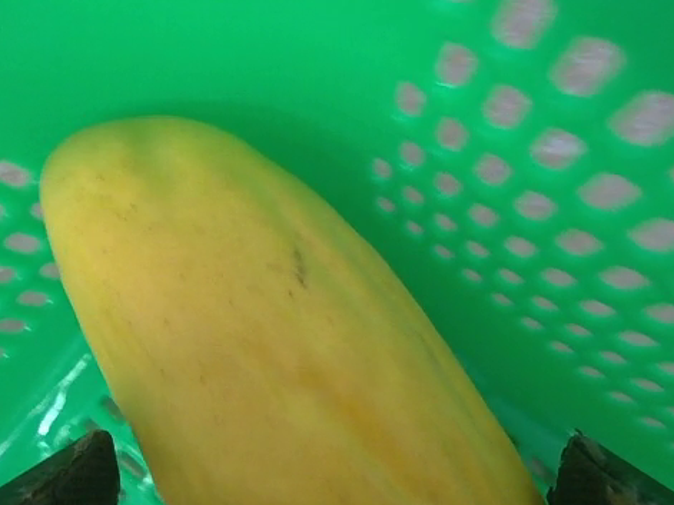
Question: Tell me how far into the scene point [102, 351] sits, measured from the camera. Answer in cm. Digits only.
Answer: 8.1

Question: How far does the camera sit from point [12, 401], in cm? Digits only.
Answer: 12.5

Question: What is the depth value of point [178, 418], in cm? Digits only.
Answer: 7.3

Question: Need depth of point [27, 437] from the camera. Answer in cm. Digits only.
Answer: 12.8

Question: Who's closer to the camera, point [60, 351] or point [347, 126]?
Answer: point [347, 126]

